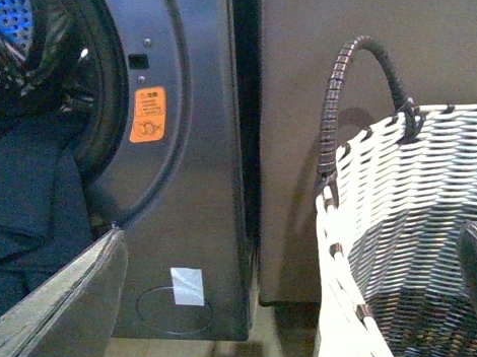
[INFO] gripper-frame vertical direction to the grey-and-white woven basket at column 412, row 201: down
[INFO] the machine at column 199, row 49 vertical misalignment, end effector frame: down: 41 millimeters
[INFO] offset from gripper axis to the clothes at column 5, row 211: left: 277 millimeters, down: 215 millimeters
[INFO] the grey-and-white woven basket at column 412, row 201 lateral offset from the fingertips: right: 162 millimeters
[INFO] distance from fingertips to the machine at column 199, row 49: 299 millimeters
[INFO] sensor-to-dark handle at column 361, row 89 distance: 411 millimeters
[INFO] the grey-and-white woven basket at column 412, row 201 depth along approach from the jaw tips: 261 millimeters
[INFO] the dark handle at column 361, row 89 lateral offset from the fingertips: right: 106 millimeters
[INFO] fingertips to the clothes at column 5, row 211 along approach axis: 268 millimeters
